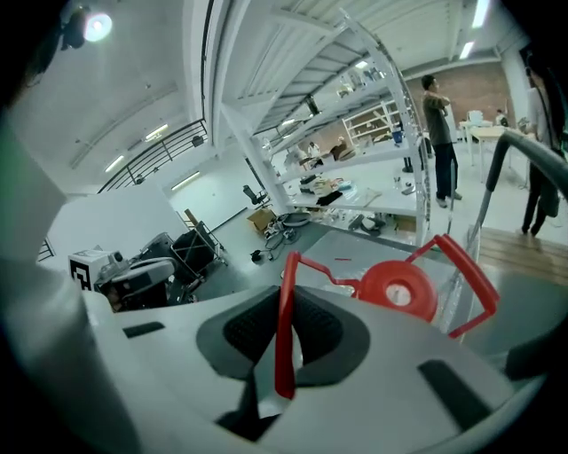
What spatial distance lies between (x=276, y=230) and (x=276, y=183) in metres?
0.79

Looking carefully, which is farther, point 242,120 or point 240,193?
point 240,193

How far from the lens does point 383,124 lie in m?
3.63

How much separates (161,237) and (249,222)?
1628 millimetres

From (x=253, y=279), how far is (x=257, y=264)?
26.0cm

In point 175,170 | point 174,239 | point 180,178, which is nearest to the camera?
point 174,239

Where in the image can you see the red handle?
(284, 328)

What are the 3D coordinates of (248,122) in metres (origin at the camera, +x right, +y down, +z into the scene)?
(-0.636, -1.674, 1.886)

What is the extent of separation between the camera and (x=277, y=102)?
1133 millimetres

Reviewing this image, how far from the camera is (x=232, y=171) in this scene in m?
5.36

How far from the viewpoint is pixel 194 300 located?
1514 millimetres

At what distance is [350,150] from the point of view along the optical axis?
0.97m

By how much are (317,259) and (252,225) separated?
6.021ft

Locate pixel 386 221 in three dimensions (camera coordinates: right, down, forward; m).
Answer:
(1.098, -0.019, 1.270)

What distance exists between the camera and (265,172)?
2.14m

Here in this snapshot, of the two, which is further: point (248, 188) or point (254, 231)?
point (248, 188)

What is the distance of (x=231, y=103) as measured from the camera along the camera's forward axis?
1725mm

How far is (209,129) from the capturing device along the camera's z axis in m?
2.81
